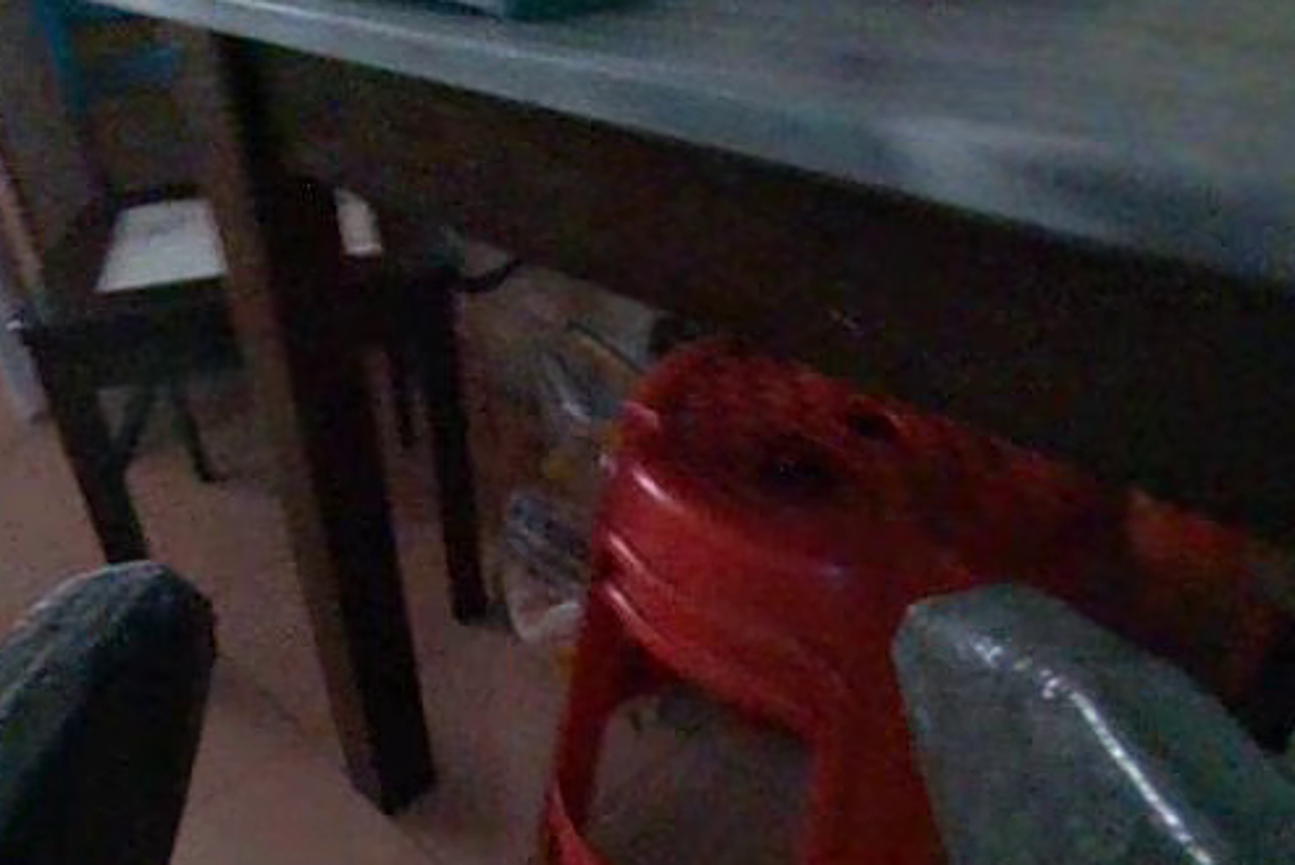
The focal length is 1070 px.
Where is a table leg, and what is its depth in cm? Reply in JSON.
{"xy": [292, 322], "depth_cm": 66.6}
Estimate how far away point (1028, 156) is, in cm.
23.8
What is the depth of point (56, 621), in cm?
7.9
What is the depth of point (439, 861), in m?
0.972
